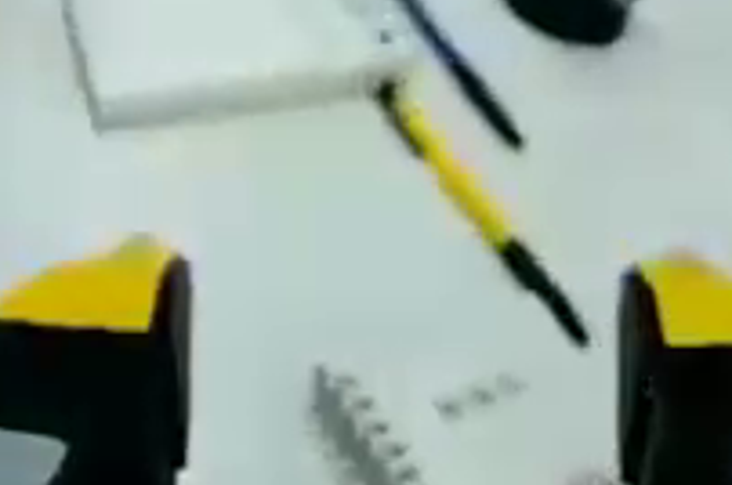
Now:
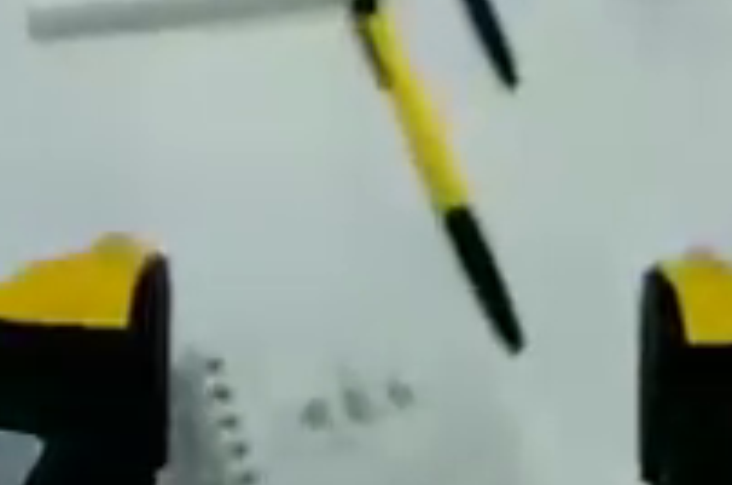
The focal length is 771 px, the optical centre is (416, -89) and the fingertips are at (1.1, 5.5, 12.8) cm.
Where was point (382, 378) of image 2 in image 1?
[493, 374]
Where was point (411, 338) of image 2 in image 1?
[502, 342]
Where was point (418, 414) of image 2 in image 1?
[530, 399]
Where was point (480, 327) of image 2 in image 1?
[555, 331]
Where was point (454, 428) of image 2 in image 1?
[560, 410]
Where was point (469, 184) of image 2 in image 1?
[511, 224]
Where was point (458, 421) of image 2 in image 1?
[561, 403]
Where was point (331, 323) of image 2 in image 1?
[436, 337]
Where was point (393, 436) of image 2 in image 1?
[514, 418]
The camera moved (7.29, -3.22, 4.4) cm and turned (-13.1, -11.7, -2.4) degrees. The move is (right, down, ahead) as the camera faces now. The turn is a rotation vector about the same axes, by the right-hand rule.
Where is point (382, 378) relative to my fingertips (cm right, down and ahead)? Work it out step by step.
Same point in image 1: (493, 374)
Lens distortion: large, but it mostly cancels out here
Without the rotation = (493, 374) rotated by (13.1, 11.7, 2.4) degrees = (627, 177)
Shift in x = 627 − 382 = 245 px
Pixels from centre = 627 − 416 = 211 px
Depth = (focal length × move right − pixels from centre × move ahead) ÷ shift = (771 × 7.29 − 211 × 4.4) ÷ 245 = (5620.59 − 928.4) ÷ 245 = 4692.19 ÷ 245 = 19.2 cm
Right of the camera ≈ -1.0 cm
Down from the camera ≈ 13.5 cm
Offset = (right, down, depth) − fingertips = (-1.0, 13.5, 19.2) − (1.1, 5.5, 12.8) = (-2.1, 8.0, 6.4) cm
If I closed now, would that point be between the fingertips? no
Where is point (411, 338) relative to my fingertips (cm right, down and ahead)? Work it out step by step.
Same point in image 1: (502, 342)
Lens distortion: large, but it mostly cancels out here
Without the rotation = (502, 342) rotated by (13.1, 11.7, 2.4) degrees = (638, 151)
Shift in x = 638 − 411 = 227 px
Pixels from centre = 638 − 416 = 222 px
Depth = (focal length × move right − pixels from centre × move ahead) ÷ shift = (771 × 7.29 − 222 × 4.4) ÷ 227 = (5620.59 − 976.8) ÷ 227 = 4643.79 ÷ 227 = 20.5 cm
Right of the camera ≈ -0.1 cm
Down from the camera ≈ 12.8 cm
Offset = (right, down, depth) − fingertips = (-0.1, 12.8, 20.5) − (1.1, 5.5, 12.8) = (-1.2, 7.3, 7.7) cm
If I closed now, would that point be between the fingertips? no
